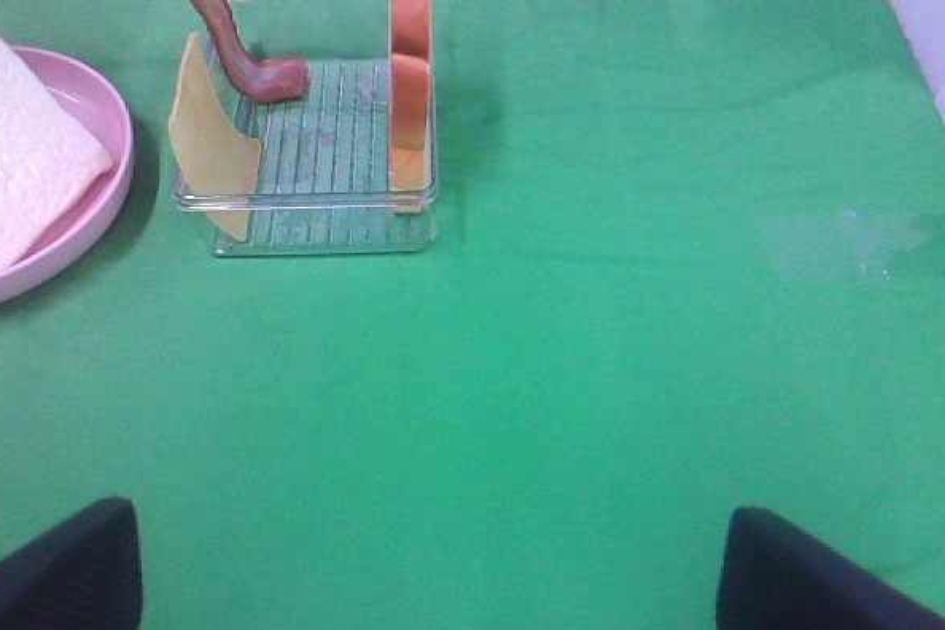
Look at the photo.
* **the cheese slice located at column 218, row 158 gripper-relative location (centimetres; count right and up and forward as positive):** (-10.9, +1.8, +33.8)
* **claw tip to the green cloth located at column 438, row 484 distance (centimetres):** 23.3
